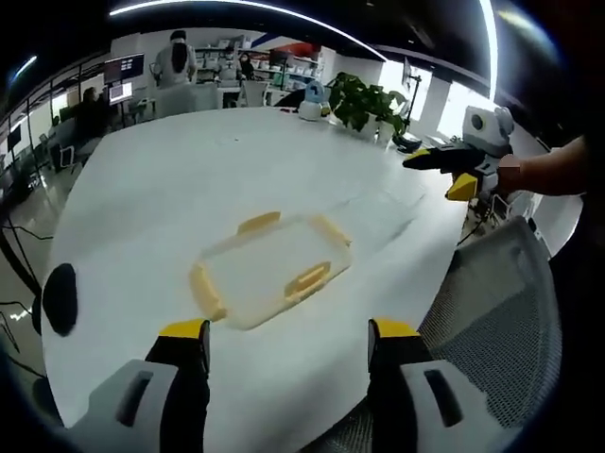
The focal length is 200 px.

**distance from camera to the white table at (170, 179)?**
Approximately 12.9 in

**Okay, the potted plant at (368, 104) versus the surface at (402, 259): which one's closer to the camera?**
The surface at (402, 259)

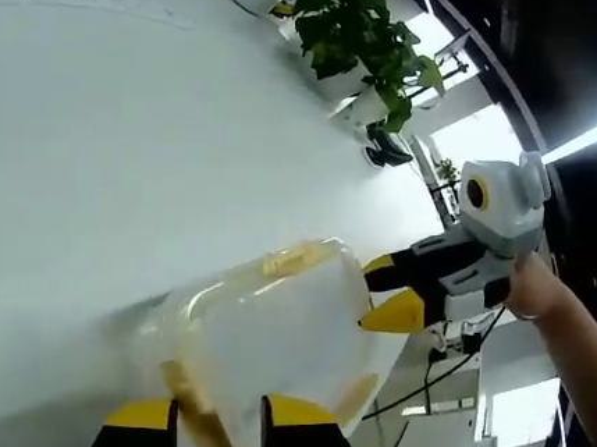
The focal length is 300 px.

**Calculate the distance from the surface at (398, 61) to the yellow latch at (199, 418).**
Approximately 24.9 in

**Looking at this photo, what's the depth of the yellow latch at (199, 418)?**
Approximately 3.7 in

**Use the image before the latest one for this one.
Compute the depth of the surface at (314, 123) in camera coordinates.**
Approximately 33.7 in

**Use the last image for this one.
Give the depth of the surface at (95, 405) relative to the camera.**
Approximately 4.5 in

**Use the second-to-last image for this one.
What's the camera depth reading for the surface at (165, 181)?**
Approximately 12.7 in

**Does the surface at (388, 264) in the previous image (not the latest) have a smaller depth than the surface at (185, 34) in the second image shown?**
Yep

